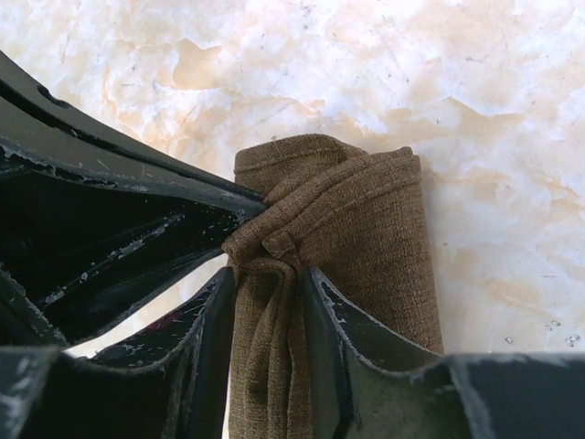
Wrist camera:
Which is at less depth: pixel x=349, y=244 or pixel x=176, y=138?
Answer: pixel x=349, y=244
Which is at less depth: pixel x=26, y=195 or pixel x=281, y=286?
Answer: pixel x=26, y=195
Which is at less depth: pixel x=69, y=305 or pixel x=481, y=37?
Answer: pixel x=69, y=305
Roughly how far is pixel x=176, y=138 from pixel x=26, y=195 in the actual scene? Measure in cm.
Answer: roughly 12.4 centimeters
